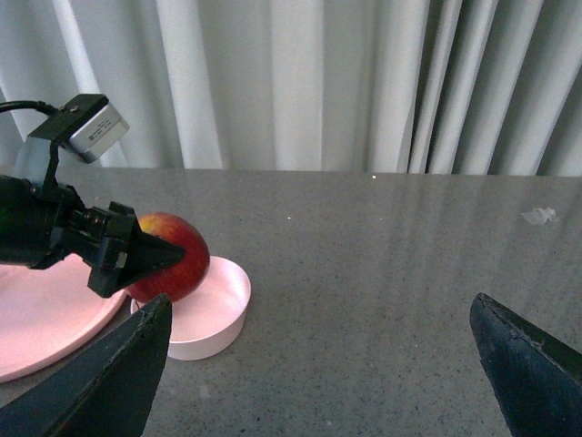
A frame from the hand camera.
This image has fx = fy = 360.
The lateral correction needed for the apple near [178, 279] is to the left.
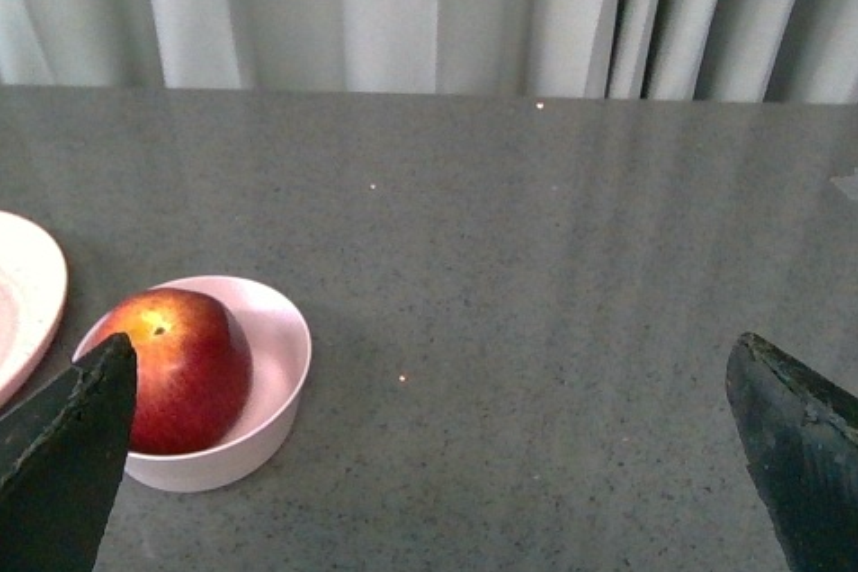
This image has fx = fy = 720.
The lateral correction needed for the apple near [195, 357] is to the left.
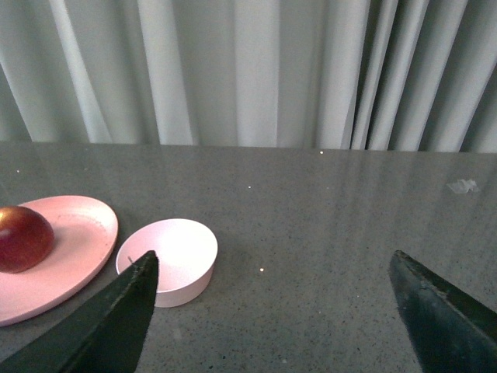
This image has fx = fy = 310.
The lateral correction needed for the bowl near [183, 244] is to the left.
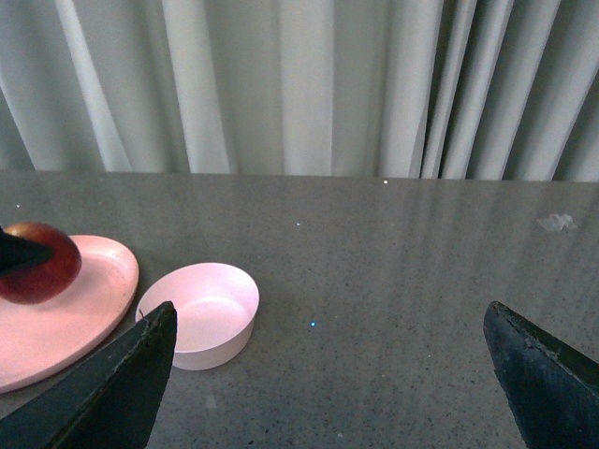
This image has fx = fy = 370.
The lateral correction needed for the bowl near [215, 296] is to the left.
